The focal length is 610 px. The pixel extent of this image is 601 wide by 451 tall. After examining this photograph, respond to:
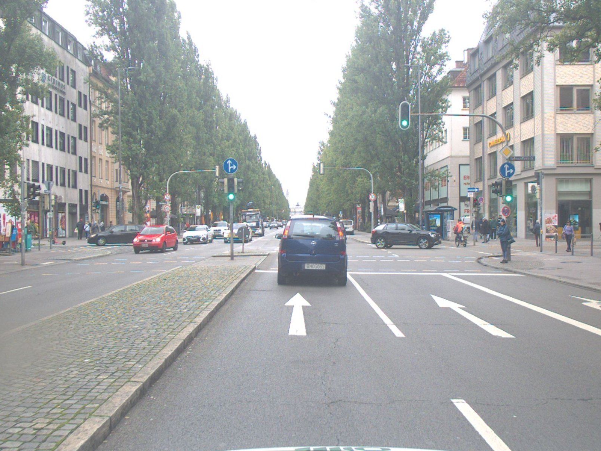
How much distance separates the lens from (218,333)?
27.3 feet

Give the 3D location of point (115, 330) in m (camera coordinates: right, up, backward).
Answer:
(-2.35, -1.27, -7.74)

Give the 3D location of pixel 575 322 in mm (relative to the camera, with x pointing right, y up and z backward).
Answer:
(4245, -1432, -9305)

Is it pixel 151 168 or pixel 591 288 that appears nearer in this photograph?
pixel 591 288

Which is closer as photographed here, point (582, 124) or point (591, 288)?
point (591, 288)

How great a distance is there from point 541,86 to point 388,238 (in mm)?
17553

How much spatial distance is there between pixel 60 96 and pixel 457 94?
43.3 meters

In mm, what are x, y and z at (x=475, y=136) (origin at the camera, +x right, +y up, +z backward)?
(17560, 8504, -60628)

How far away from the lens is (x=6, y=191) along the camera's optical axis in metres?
46.5

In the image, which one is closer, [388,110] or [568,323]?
[568,323]

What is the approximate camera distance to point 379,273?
17.9m

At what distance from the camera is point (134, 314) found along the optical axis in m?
9.16

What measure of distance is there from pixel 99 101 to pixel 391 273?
171ft

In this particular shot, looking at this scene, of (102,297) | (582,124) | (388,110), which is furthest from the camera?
(388,110)

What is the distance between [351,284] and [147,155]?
49.1 meters

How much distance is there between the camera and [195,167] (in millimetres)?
78823

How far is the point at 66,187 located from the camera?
6101 centimetres

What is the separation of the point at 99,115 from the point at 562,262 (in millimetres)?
49845

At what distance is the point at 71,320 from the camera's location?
875 centimetres

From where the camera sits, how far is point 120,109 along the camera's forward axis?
174ft

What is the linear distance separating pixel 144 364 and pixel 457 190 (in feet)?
222

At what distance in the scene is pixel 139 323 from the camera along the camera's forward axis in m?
8.32

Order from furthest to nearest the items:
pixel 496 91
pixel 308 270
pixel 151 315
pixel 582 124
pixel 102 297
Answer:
pixel 496 91 > pixel 582 124 > pixel 308 270 > pixel 102 297 > pixel 151 315
